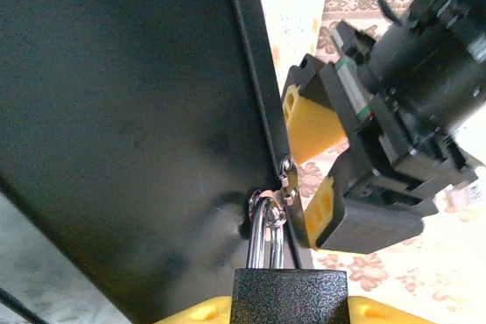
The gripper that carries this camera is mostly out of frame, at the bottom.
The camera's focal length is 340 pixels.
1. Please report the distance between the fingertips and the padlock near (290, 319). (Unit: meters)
0.012m
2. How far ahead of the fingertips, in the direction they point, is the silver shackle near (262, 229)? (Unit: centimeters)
3.1cm
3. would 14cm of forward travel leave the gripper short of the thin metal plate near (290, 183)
No
